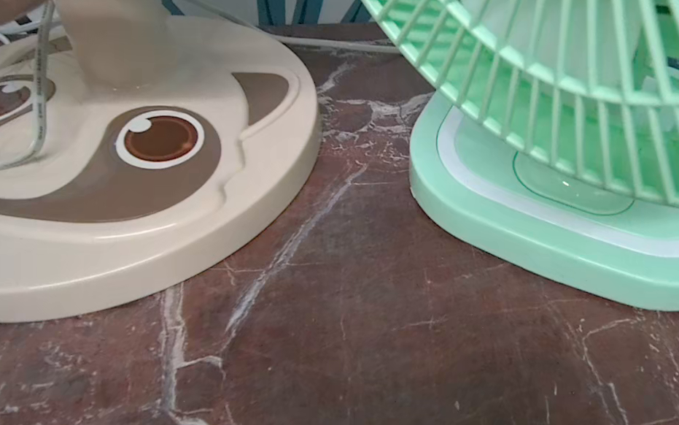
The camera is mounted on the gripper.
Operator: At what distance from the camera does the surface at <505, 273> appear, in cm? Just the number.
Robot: 23.1
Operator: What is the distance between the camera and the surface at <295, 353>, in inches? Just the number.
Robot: 8.7
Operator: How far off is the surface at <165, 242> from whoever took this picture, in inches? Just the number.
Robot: 9.5
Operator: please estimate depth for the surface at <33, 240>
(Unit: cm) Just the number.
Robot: 24.7
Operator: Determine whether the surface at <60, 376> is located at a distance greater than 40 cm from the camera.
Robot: no
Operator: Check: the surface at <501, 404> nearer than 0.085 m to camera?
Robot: no
